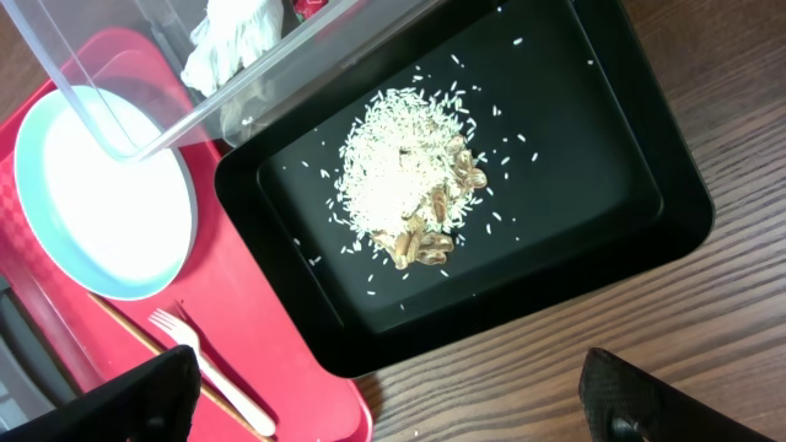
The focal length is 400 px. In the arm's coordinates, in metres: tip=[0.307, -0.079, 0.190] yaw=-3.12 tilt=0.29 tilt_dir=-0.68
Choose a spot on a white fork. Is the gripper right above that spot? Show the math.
White fork: pixel (167, 323)
Going straight down, the gripper lands at: (452, 205)
Offset right in the picture ≈ -0.261 m
Offset up in the picture ≈ -0.129 m
Picture right, in the arm's axes = (cos(yaw), sin(yaw)) = (cos(-3.12), sin(-3.12)) = (-1.000, -0.022)
Picture up, in the arm's axes = (-sin(yaw), cos(yaw)) = (0.022, -1.000)
Move = offset right × picture right + offset up × picture up = -0.261 × (-1.000, -0.022) + (-0.129) × (0.022, -1.000) = (0.258, 0.135) m
Goal = tip + move = (0.307, -0.079) + (0.258, 0.135) = (0.565, 0.056) m
Distance to move = √(0.258² + 0.135²) = 0.291 m
Lined up (within 0.02 m)? 0.291 ≥ 0.02, so no
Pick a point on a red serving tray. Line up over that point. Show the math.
Red serving tray: pixel (219, 290)
Going straight down, the gripper lands at: (452, 205)
Offset right in the picture ≈ -0.203 m
Offset up in the picture ≈ -0.091 m
Picture right, in the arm's axes = (cos(yaw), sin(yaw)) = (cos(-3.12), sin(-3.12)) = (-1.000, -0.022)
Picture up, in the arm's axes = (-sin(yaw), cos(yaw)) = (0.022, -1.000)
Move = offset right × picture right + offset up × picture up = -0.203 × (-1.000, -0.022) + (-0.091) × (0.022, -1.000) = (0.201, 0.095) m
Goal = tip + move = (0.307, -0.079) + (0.201, 0.095) = (0.508, 0.016) m
Distance to move = √(0.201² + 0.095²) = 0.222 m
Lined up before the move (within 0.02 m)? 0.222 ≥ 0.02, so no
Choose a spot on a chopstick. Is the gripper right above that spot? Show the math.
Chopstick: pixel (107, 307)
Going straight down, the gripper lands at: (452, 205)
Offset right in the picture ≈ -0.335 m
Offset up in the picture ≈ -0.124 m
Picture right, in the arm's axes = (cos(yaw), sin(yaw)) = (cos(-3.12), sin(-3.12)) = (-1.000, -0.022)
Picture up, in the arm's axes = (-sin(yaw), cos(yaw)) = (0.022, -1.000)
Move = offset right × picture right + offset up × picture up = -0.335 × (-1.000, -0.022) + (-0.124) × (0.022, -1.000) = (0.332, 0.131) m
Goal = tip + move = (0.307, -0.079) + (0.332, 0.131) = (0.639, 0.052) m
Distance to move = √(0.332² + 0.131²) = 0.357 m
Lined up (within 0.02 m)? 0.357 ≥ 0.02, so no
